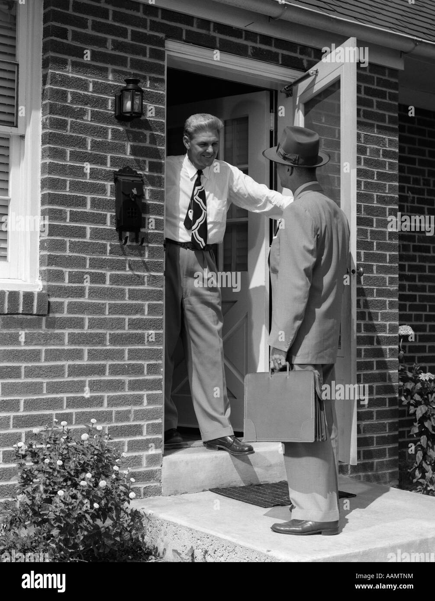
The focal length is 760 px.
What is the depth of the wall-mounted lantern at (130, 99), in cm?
478.9
